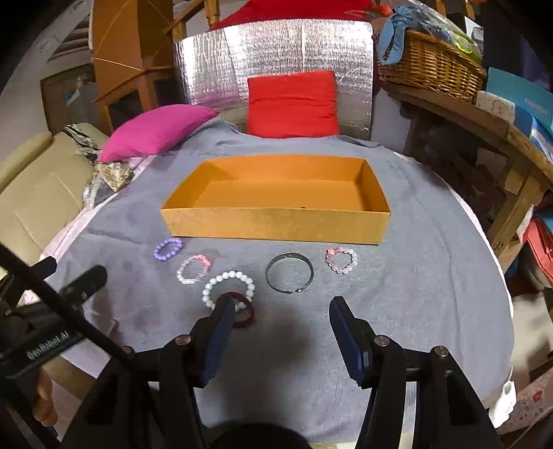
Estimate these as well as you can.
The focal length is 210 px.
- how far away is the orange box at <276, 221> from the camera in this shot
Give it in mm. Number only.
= 299
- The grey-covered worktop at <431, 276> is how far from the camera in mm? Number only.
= 255
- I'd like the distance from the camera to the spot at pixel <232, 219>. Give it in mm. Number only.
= 307
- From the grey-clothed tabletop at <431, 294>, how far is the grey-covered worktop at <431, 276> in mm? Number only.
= 32
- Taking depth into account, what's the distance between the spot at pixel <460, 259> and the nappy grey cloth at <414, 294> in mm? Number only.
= 142
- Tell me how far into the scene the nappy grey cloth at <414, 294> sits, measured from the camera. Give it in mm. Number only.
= 241
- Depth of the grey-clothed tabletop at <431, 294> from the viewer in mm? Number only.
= 236
